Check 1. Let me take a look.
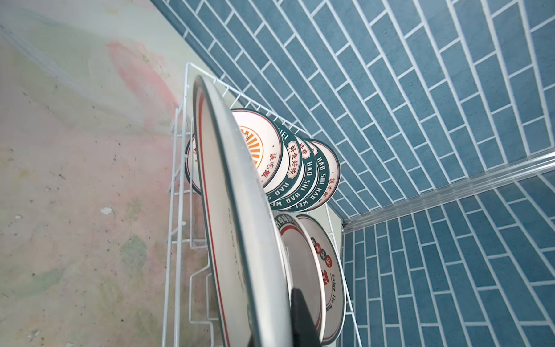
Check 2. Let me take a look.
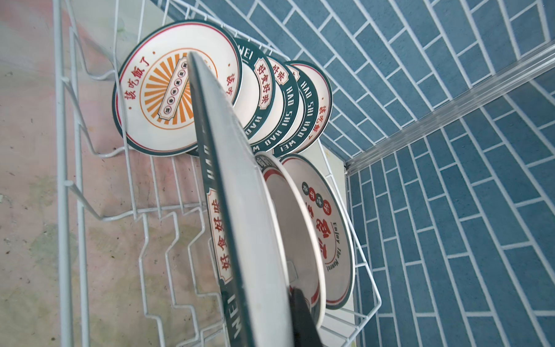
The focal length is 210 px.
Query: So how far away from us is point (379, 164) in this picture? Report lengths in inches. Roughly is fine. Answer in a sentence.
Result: I'd say 26 inches.
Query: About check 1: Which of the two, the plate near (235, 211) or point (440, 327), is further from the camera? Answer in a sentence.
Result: I'd go with point (440, 327).
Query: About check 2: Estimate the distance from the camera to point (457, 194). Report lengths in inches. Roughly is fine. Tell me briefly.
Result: About 18 inches from the camera.
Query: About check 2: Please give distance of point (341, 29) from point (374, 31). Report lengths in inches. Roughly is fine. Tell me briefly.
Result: Straight line: 3 inches.
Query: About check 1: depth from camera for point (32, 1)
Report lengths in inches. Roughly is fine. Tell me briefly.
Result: About 13 inches.
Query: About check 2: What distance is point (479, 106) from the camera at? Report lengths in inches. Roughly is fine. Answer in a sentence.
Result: It's 19 inches away.
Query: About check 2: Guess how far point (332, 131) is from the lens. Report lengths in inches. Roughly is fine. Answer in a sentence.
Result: Its depth is about 25 inches.
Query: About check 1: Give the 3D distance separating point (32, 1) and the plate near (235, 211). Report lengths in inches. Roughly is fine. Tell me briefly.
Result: 20 inches or so.
